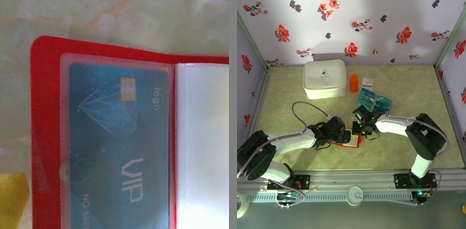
- jaw tips to the red card holder located at column 45, row 105 forward along the approach axis: 0.012m
- lateral gap from the gripper to the red card holder located at column 45, row 105: left 0.040m
- Own-frame vertical TCP shift toward the red card holder located at column 45, row 105: up
